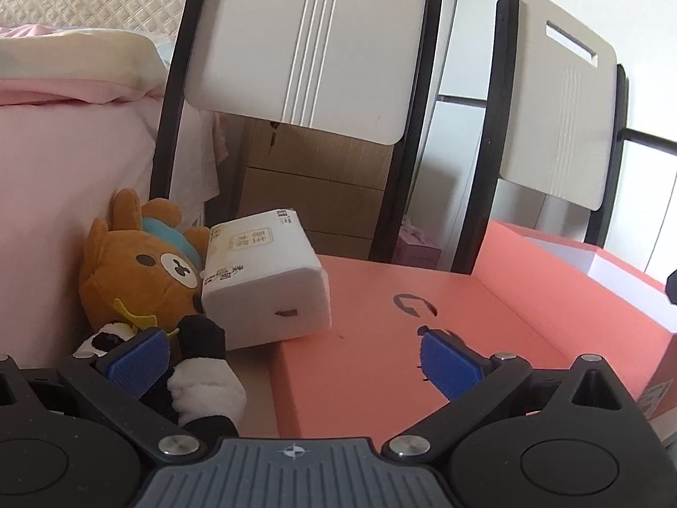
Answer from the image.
[request] Counting pixel columns from the left edge, does the orange box at (573,292) come after the middle column?
[reply] yes
[request] Which side of the brown bear plush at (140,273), left or right in the camera view, faces away from the white tissue pack?
[reply] left
[request] Name the side of the brown bear plush where the white tissue pack is, right or left.
[reply] right
